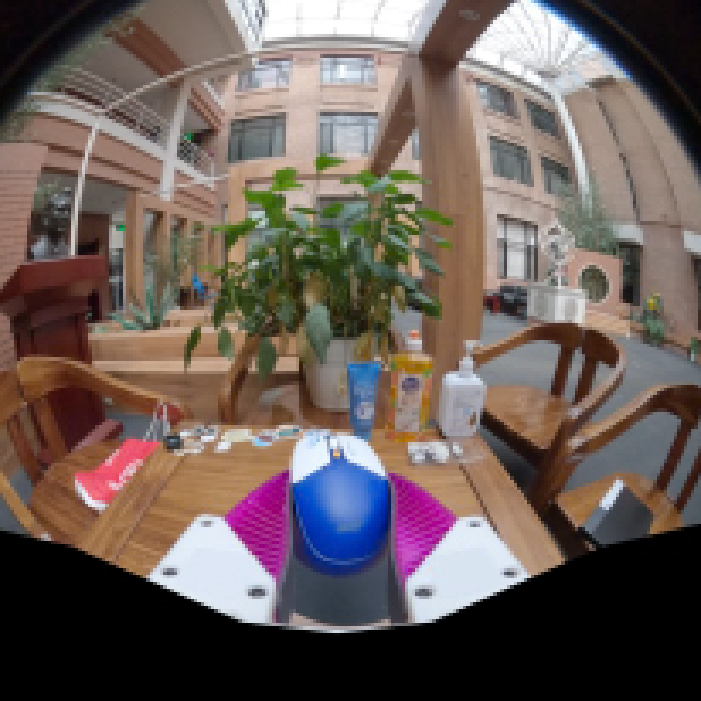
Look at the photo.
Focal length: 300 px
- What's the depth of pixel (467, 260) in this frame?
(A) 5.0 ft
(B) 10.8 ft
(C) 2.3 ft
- A
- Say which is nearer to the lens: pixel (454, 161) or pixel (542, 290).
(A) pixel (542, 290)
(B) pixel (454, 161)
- B
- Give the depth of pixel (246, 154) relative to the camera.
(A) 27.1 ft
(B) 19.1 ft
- B
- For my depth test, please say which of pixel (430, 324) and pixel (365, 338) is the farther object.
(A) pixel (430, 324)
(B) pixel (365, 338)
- A
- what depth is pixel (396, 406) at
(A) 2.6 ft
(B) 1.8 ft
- B
